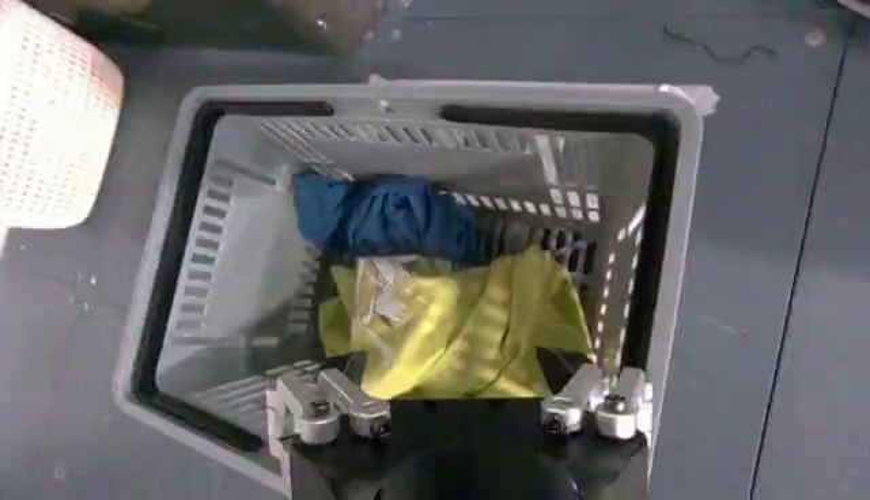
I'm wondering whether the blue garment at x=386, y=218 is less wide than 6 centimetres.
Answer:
no
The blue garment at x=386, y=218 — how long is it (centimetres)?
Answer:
21.0 centimetres
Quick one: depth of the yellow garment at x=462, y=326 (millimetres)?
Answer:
444 millimetres
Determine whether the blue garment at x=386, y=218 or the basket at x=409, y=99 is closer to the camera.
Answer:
the basket
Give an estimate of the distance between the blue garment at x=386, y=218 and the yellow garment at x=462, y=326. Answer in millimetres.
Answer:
138 millimetres
